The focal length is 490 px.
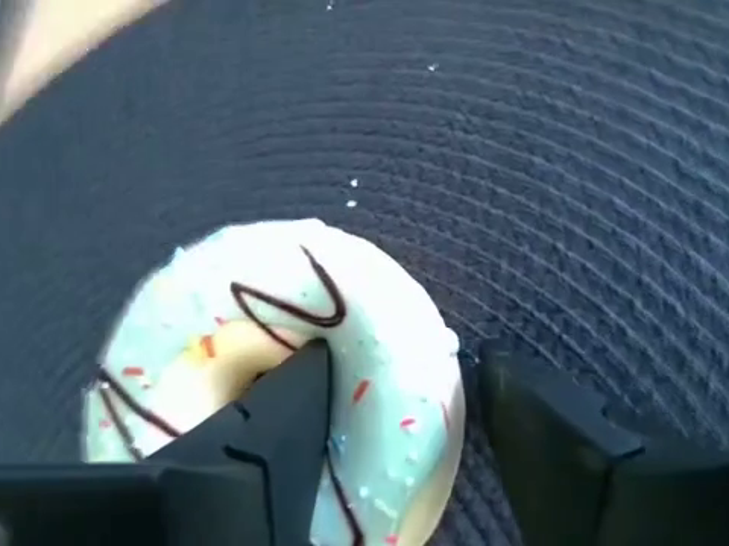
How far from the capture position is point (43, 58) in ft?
0.502

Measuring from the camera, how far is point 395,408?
0.088m

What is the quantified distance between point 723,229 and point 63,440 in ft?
0.526

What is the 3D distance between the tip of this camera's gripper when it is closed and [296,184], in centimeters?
4.9

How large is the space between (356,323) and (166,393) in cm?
4.2

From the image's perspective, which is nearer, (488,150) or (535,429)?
(535,429)

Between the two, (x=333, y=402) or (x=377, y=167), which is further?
(x=377, y=167)

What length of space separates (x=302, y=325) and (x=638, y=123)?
0.079m

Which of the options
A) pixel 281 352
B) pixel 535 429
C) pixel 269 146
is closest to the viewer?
pixel 535 429

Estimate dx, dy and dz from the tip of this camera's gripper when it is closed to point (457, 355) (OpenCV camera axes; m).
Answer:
(0.010, -0.002, -0.008)

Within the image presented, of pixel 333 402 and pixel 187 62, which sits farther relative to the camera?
pixel 187 62

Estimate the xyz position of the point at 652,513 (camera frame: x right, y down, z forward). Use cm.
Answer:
(3.1, 2.6, 5.2)

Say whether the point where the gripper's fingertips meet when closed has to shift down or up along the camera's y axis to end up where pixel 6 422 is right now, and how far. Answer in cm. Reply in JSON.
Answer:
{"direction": "down", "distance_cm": 2.2}

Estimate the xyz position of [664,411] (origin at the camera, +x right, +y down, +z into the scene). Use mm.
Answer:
(56, 26, 91)

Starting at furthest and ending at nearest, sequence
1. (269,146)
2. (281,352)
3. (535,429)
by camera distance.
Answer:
1. (269,146)
2. (281,352)
3. (535,429)

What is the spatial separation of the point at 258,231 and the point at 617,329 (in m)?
0.073

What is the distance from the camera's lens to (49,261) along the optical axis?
13.8 cm

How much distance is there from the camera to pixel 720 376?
8.9 cm

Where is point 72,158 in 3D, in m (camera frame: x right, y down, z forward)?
(-0.086, -0.034, 0.142)

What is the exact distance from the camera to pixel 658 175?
0.098m

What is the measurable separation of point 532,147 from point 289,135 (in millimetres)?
58

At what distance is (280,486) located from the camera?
0.218 feet

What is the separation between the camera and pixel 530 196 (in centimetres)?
10.4

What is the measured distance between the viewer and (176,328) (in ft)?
0.329

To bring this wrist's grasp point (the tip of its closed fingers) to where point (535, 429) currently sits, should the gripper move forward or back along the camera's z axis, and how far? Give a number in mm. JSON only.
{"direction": "back", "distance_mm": 32}

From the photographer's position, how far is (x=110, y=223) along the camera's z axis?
5.24 inches

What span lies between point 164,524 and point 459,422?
6.5cm
